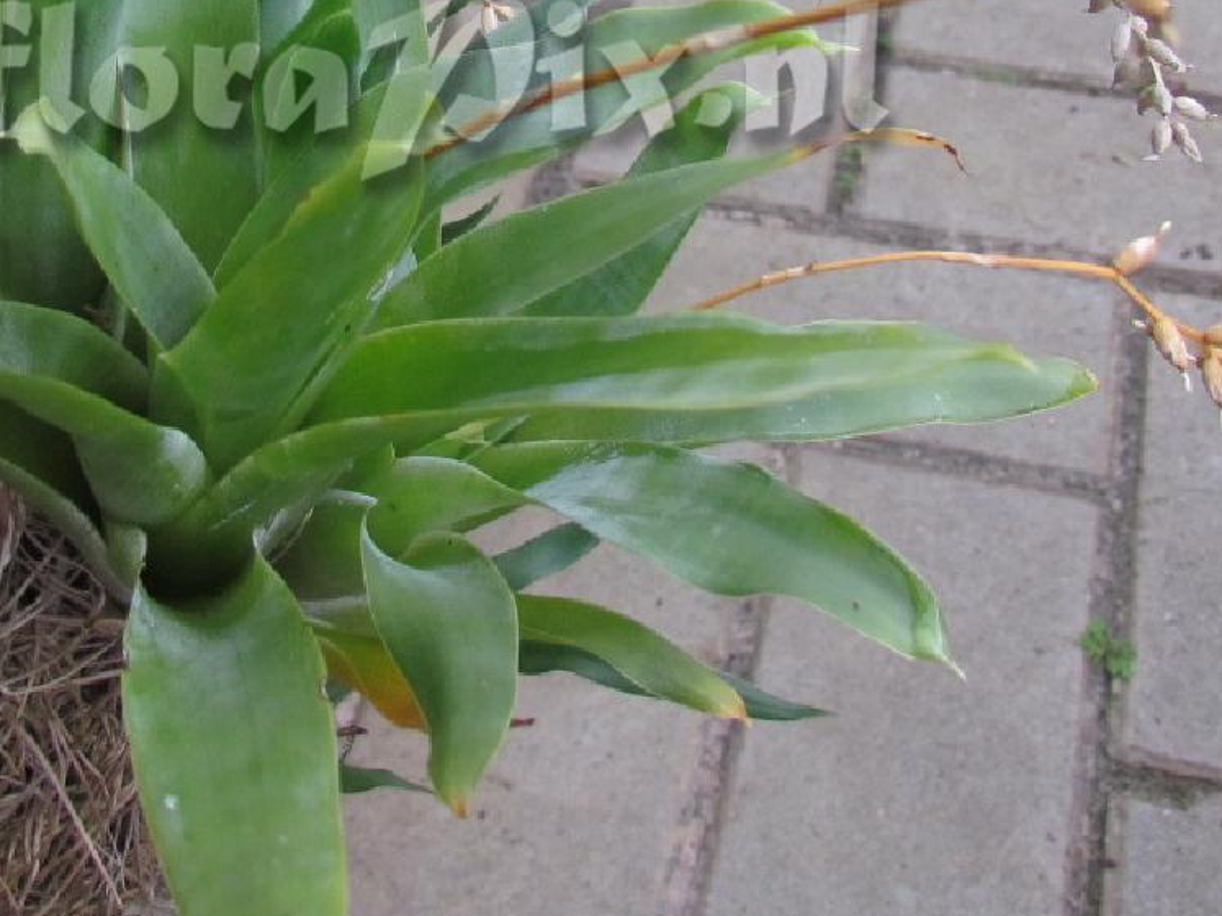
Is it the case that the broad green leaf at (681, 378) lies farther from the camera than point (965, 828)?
no

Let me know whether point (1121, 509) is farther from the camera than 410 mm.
yes

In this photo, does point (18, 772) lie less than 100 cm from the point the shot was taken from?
yes

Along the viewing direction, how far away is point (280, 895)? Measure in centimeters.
approximately 43.9 cm

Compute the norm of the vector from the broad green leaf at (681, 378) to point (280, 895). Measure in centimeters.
approximately 9.9 cm

